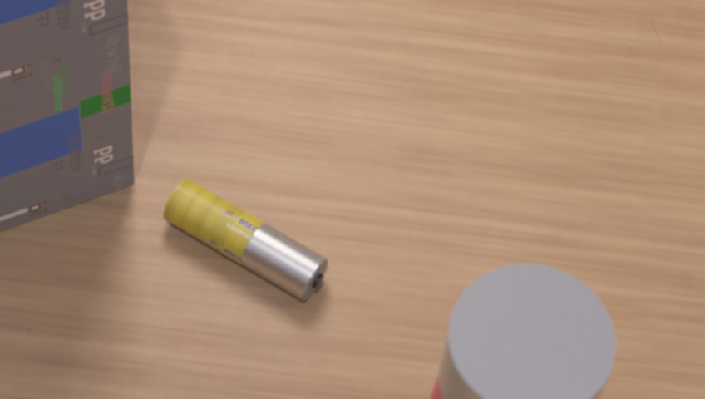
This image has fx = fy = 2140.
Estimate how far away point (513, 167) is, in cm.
66.7
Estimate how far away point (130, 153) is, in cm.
63.8
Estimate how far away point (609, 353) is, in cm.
38.0
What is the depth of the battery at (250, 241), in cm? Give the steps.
Actual size ≈ 5.2 cm
Opposite edges: (170, 194), (320, 282)
Size in the image = sqrt((320 - 170)^2 + (282 - 194)^2) = 174 px
Distance = focal length * actual size / size in the image = 2140 * 5.2 / 174 = 64.0 cm
